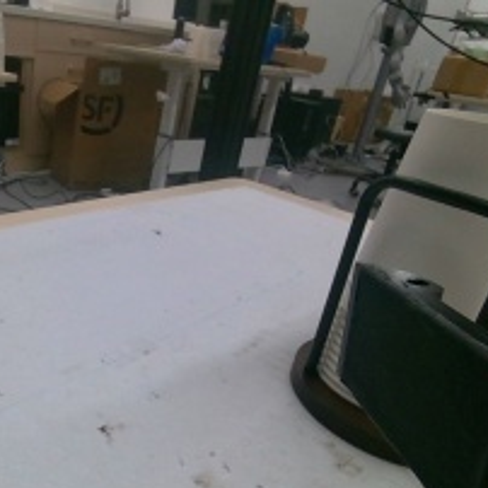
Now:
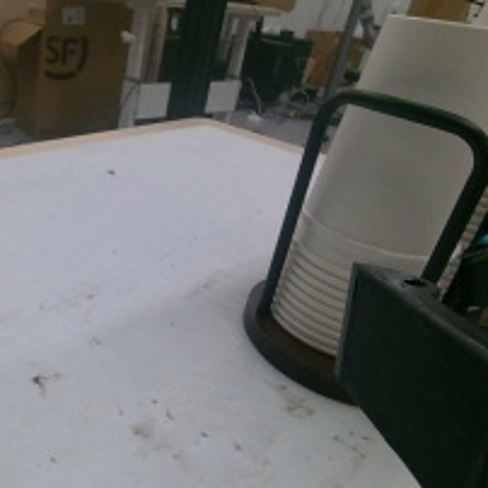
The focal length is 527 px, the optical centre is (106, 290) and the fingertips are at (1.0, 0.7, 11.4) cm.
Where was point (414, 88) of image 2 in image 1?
[451, 175]
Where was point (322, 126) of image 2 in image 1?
[366, 208]
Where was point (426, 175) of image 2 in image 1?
[465, 250]
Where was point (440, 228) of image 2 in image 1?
[484, 296]
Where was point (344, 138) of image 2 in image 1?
[386, 216]
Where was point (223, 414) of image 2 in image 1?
[276, 468]
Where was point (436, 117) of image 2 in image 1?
[472, 203]
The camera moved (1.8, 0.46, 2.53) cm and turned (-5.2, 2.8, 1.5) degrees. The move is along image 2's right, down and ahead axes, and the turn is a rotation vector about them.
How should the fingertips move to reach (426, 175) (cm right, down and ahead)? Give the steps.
Same point in image 1: (465, 250)
Lens distortion: small, but the shift is too small to rely on once the turn is undone
Depth ~ 21.2 cm
Right of the camera = (x - centre x) * depth / focal length = (426 - 106) * 21.2 / 527 = 12.9 cm
Down from the camera = (y - centre y) * depth / focal length = (175 - 290) * 21.2 / 527 = -4.6 cm
From the fingertips = (right, down, depth) - fingertips = (12.9, -4.6, 21.2) - (1.0, 0.7, 11.4) = (11.9, -5.3, 9.8) cm
Between the fingers? no
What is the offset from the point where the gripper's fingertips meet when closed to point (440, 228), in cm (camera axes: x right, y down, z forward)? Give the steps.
Same point in image 1: (484, 296)
Lens distortion: small, but the shift is too small to rely on once the turn is undone
Depth ~ 22.4 cm
Right of the camera ~ 14.4 cm
Down from the camera ~ -2.7 cm
From the fingertips = (right, down, depth) - fingertips = (14.4, -2.7, 22.4) - (1.0, 0.7, 11.4) = (13.4, -3.4, 11.0) cm
Between the fingers? no
